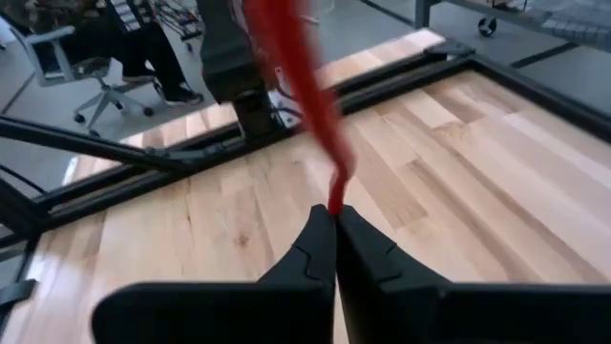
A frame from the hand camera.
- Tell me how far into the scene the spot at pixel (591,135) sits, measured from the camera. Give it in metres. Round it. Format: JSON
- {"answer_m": 0.37}
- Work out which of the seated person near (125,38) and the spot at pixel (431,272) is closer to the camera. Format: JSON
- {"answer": "spot at pixel (431,272)"}
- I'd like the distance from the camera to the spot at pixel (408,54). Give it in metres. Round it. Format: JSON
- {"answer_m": 0.60}
